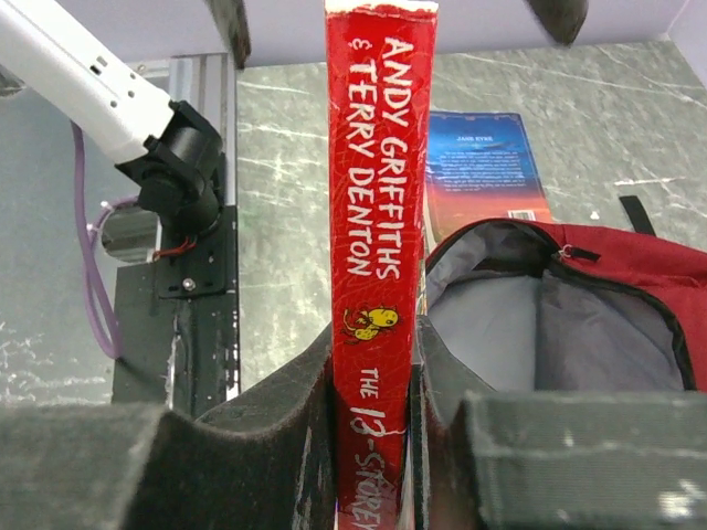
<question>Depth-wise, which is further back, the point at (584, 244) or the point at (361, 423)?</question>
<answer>The point at (584, 244).</answer>
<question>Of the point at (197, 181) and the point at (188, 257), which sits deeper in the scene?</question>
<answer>The point at (188, 257).</answer>
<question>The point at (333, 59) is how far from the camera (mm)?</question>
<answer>71 millimetres.</answer>
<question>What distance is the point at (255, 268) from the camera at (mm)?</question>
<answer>547 millimetres.</answer>
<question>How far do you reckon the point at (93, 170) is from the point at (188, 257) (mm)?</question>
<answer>191 millimetres.</answer>
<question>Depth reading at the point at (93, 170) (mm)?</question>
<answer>619 millimetres.</answer>
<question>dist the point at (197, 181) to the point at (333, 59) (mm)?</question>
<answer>422 millimetres.</answer>
